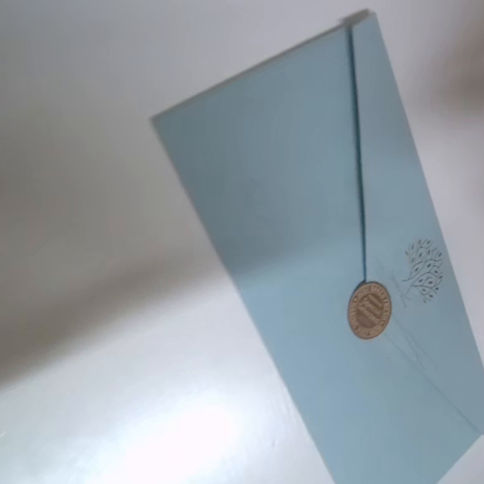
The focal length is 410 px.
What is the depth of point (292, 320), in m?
0.179
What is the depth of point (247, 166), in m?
0.161
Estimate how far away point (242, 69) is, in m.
0.156
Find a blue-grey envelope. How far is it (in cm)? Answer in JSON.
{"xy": [290, 147], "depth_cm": 16.9}
